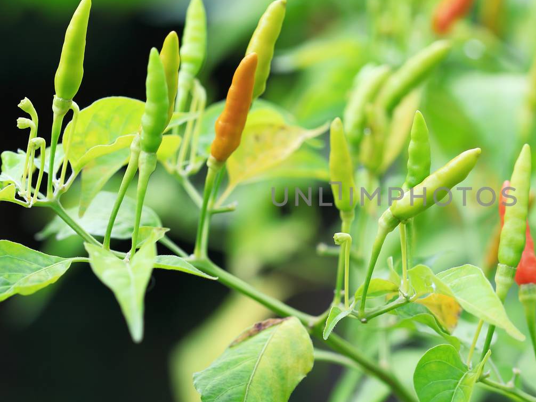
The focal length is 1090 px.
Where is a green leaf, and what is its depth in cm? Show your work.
Pixel: (102, 219)
Edges: (37, 235), (154, 212)
Apparent size = √((154 - 37)² + (235 - 212)²) = 119 px
Real size ≈ 3.4 cm
Depth = focal length · real size / apparent size = 1090 · 3.4 / 119 = 31.1 cm
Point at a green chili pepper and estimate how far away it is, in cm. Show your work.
Pixel: (414, 210)
Edges: (360, 314), (471, 148)
Apparent size = √((471 - 360)² + (314 - 148)²) = 200 px
Real size ≈ 4.9 cm
Depth = focal length · real size / apparent size = 1090 · 4.9 / 200 = 26.7 cm
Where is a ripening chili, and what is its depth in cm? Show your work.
Pixel: (234, 109)
Edges: (219, 161), (252, 52)
Apparent size = √((252 - 219)² + (161 - 52)²) = 114 px
Real size ≈ 3.0 cm
Depth = focal length · real size / apparent size = 1090 · 3.0 / 114 = 28.7 cm
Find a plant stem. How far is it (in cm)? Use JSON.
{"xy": [342, 349], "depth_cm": 31.4}
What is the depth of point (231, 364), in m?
0.28
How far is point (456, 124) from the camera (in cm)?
46.7
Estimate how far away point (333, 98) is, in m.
0.45
